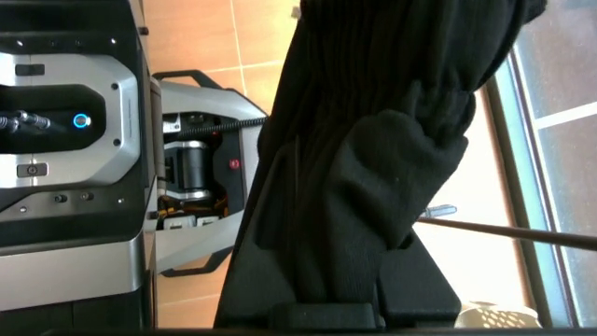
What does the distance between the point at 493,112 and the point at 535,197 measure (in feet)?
1.124

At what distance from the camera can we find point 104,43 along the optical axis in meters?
0.336

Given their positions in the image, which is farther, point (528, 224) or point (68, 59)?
point (528, 224)

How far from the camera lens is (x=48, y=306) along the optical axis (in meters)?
0.277

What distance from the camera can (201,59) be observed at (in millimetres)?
1089

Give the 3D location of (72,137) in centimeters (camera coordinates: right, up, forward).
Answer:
(-24.0, 3.4, 32.3)

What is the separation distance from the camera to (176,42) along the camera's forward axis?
1095mm

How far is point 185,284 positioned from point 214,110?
602mm

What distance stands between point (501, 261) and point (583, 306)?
308 mm

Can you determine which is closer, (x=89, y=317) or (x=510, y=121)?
(x=89, y=317)

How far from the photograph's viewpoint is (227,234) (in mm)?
849

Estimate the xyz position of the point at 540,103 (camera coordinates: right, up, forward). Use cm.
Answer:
(90.5, 24.3, 107.7)

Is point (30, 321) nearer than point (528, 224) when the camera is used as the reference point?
Yes

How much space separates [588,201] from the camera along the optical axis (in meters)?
1.027

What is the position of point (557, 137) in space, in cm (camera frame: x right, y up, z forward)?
(94.7, 11.4, 105.4)

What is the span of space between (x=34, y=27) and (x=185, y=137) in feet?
1.868

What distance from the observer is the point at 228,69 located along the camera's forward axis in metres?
1.087

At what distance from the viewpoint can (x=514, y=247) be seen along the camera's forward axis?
1.078m

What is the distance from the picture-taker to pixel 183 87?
2.834 ft

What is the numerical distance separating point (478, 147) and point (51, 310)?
1248 mm

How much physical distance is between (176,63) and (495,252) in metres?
1.348
